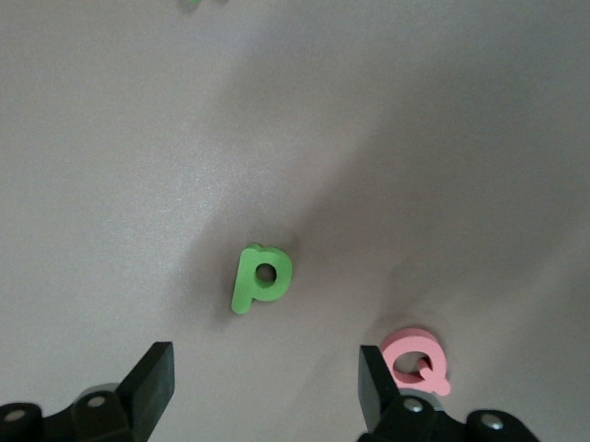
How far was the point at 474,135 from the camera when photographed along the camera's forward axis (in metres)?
0.17

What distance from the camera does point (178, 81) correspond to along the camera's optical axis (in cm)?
16.6

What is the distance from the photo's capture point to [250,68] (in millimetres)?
164

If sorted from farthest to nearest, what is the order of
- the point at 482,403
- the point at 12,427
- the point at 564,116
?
the point at 482,403
the point at 564,116
the point at 12,427

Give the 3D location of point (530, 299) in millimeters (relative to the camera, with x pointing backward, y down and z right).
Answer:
(-183, 37, 111)

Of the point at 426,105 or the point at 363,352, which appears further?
the point at 426,105

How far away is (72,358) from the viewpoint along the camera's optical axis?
19.5cm

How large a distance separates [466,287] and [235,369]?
12.0 cm

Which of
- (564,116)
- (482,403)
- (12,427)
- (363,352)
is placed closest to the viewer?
(12,427)

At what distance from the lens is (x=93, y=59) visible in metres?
0.17

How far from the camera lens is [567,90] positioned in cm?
16.3

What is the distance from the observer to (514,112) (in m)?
0.17

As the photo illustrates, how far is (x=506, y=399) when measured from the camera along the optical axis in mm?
194

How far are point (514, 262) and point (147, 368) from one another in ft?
0.53

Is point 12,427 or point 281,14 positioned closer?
point 12,427

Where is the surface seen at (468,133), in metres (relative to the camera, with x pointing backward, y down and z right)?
(-0.168, -0.038, 0.075)

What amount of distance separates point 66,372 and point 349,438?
15.1 cm

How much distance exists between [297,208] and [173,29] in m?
0.09

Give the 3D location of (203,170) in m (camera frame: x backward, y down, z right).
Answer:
(-0.174, -0.023, -0.041)

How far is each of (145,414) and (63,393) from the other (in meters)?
0.11

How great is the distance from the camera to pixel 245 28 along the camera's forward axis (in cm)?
16.1

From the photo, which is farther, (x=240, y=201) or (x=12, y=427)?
(x=240, y=201)

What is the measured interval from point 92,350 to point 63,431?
3.92 inches
